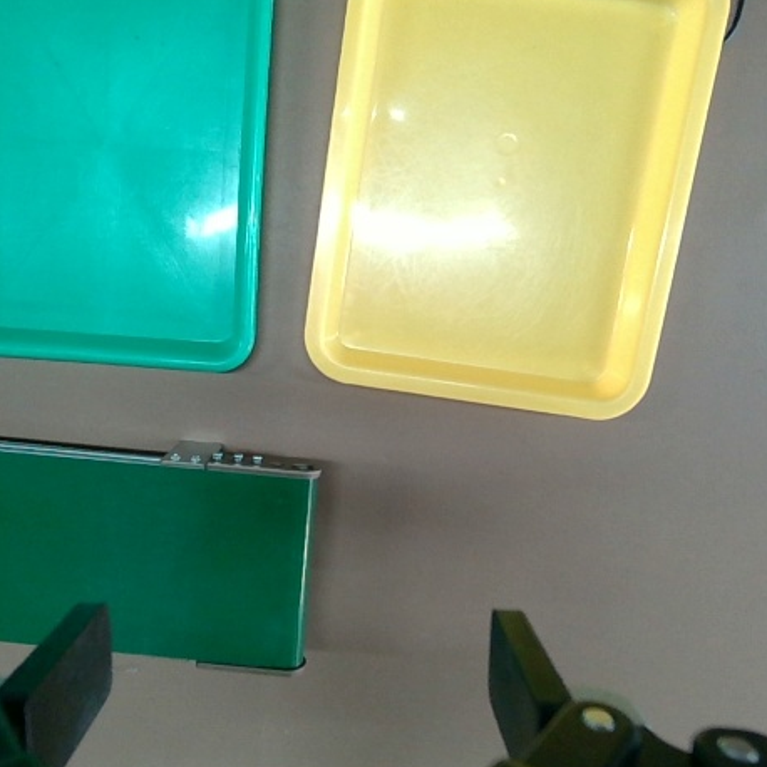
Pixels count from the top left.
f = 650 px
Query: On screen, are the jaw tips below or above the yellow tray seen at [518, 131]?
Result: below
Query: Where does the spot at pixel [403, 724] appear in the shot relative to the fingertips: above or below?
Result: below
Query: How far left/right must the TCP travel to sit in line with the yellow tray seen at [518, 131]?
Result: 14.2 cm right
